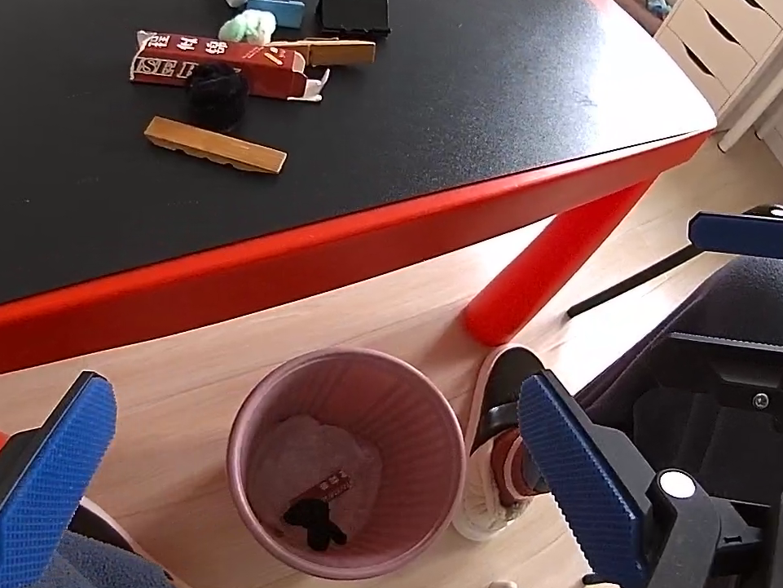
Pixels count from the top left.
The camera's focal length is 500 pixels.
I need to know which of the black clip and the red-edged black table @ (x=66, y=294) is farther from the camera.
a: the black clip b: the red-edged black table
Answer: a
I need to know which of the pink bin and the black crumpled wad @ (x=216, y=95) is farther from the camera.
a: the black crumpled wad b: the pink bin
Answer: b
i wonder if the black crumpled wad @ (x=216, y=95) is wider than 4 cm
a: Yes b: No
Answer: b
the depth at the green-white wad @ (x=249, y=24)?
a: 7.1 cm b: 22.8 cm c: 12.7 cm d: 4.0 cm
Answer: b
